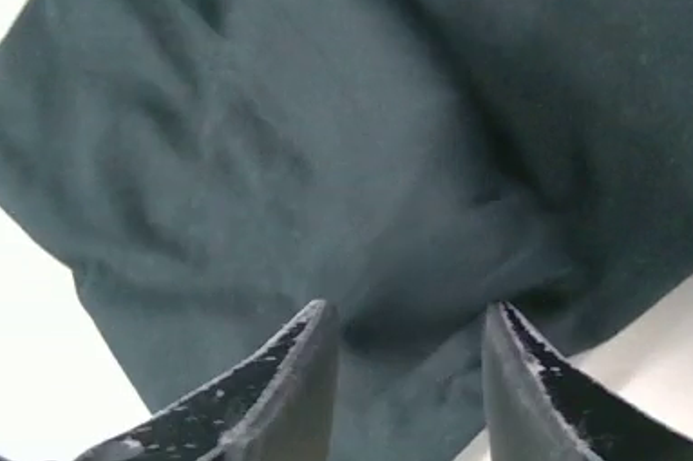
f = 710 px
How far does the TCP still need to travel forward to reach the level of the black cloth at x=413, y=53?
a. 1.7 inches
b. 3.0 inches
b
